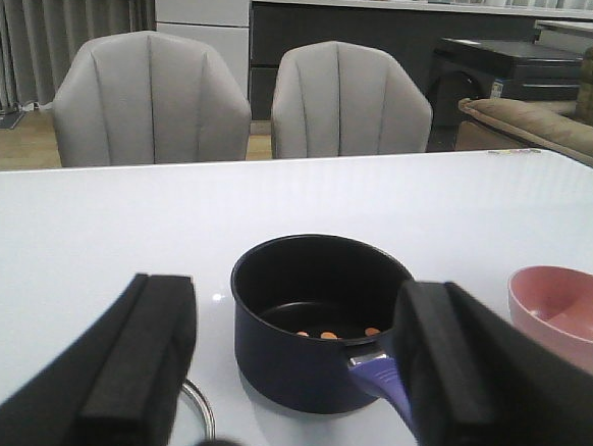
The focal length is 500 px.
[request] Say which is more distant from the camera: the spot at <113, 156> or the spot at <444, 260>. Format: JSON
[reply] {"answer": "spot at <113, 156>"}
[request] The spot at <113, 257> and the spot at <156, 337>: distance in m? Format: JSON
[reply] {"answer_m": 0.57}
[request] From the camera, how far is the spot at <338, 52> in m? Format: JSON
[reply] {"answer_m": 1.42}
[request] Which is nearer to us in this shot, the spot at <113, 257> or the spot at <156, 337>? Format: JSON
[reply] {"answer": "spot at <156, 337>"}
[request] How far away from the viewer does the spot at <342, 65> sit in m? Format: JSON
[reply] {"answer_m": 1.42}
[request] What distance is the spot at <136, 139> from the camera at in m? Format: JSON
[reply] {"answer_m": 1.31}
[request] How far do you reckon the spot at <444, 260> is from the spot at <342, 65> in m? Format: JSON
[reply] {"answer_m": 0.90}
